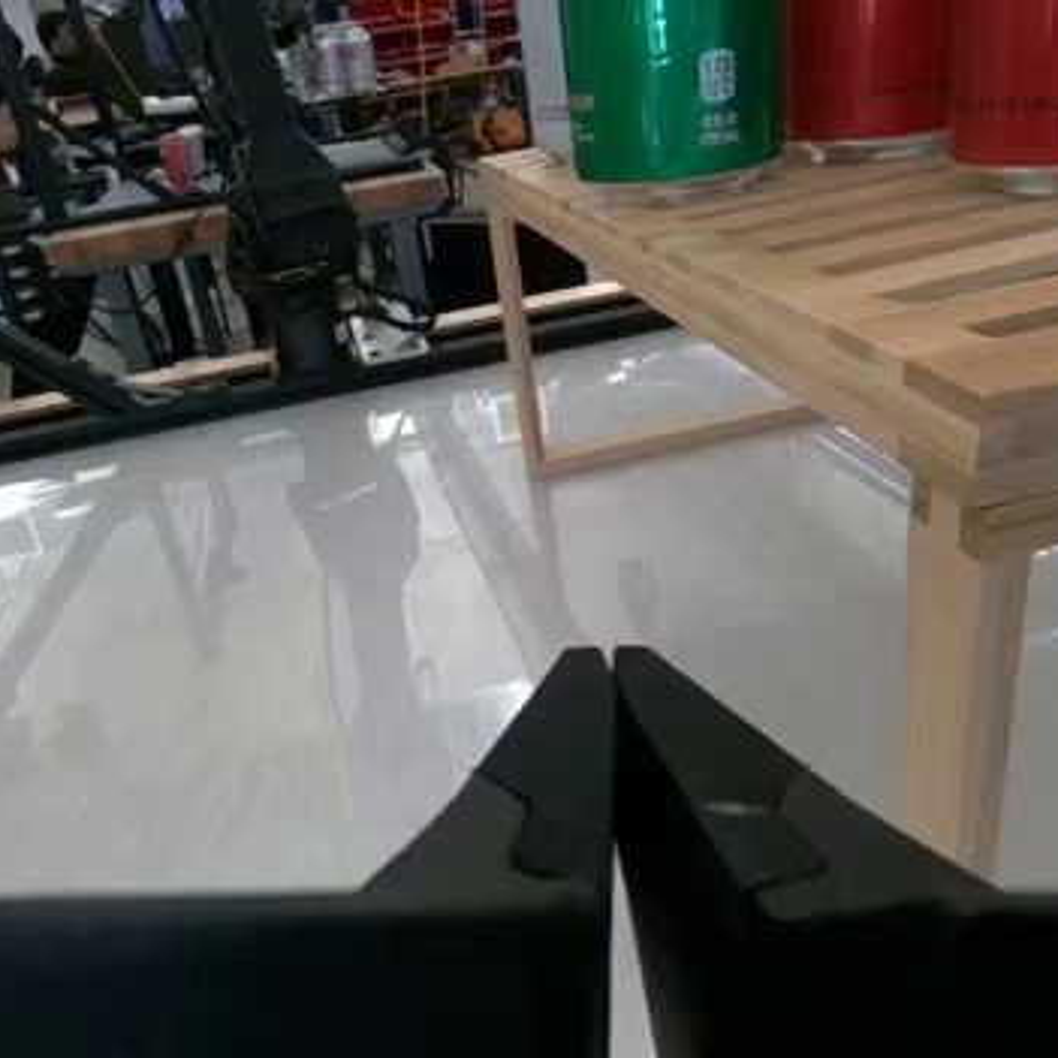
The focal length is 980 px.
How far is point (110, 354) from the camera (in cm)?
241.5
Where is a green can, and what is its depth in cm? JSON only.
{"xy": [673, 58], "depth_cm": 27.2}
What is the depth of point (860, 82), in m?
0.301
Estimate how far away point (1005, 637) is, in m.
0.156
